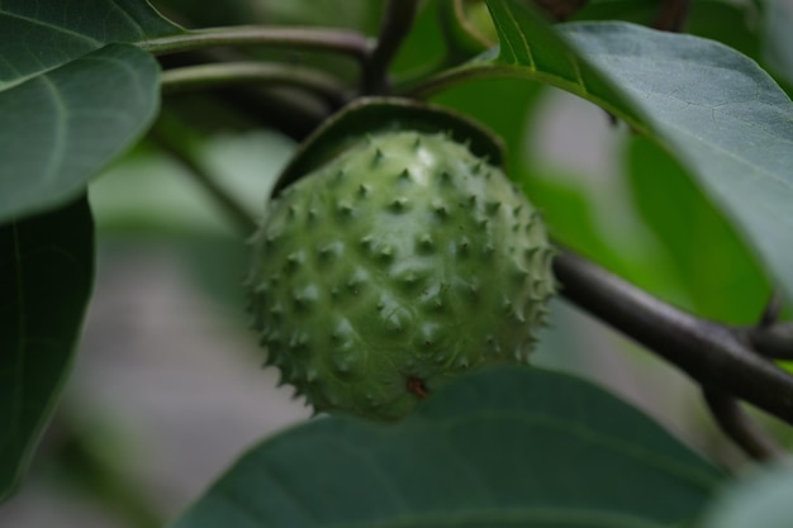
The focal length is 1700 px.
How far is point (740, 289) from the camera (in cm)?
29.6
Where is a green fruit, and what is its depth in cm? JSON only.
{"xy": [398, 274], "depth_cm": 18.9}
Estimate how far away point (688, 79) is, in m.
0.19
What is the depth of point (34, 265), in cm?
19.2
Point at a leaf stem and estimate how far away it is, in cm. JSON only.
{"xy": [262, 38], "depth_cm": 20.6}
